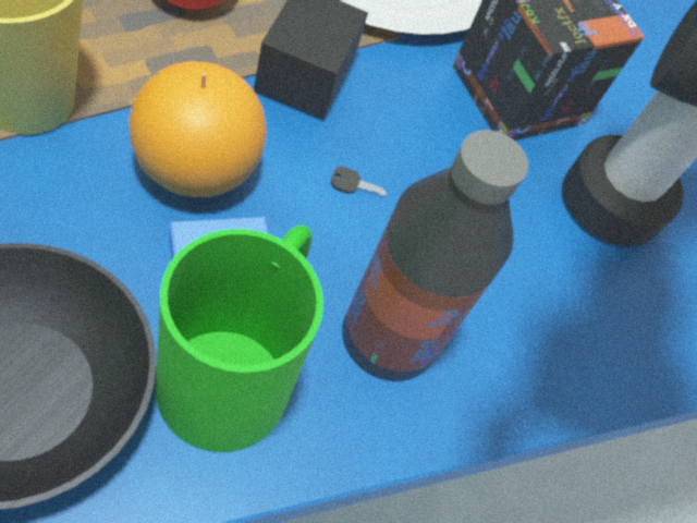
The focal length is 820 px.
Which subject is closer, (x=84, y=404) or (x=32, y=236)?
(x=84, y=404)

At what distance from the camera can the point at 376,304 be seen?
1.388 feet

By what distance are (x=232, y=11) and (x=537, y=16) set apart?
220mm

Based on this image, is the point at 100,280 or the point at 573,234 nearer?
the point at 100,280

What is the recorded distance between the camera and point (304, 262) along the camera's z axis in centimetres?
37.7

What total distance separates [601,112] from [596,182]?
113mm

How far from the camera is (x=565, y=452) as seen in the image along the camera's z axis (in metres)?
1.478

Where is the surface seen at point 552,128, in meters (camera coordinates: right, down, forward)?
(0.151, -0.098, 0.603)

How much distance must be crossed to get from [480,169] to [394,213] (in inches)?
2.30

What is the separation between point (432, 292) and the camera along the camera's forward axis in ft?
1.269

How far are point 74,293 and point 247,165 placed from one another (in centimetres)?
12.1

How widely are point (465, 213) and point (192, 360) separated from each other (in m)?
0.134

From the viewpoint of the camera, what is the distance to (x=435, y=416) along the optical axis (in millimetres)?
468

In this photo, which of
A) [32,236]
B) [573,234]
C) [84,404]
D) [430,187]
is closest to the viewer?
[430,187]

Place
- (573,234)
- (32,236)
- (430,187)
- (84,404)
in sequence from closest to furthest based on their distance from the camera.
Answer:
(430,187) → (84,404) → (32,236) → (573,234)

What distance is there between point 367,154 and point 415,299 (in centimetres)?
18.8

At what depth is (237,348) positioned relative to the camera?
0.460 m

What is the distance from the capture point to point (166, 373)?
383 mm

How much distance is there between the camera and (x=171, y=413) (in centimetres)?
41.2

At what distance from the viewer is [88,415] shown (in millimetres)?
420

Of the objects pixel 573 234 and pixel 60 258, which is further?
pixel 573 234

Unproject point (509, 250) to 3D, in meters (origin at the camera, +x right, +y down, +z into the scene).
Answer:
(0.076, -0.005, 0.384)

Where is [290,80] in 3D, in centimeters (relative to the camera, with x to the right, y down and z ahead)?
(-3.9, -12.1, 54.4)
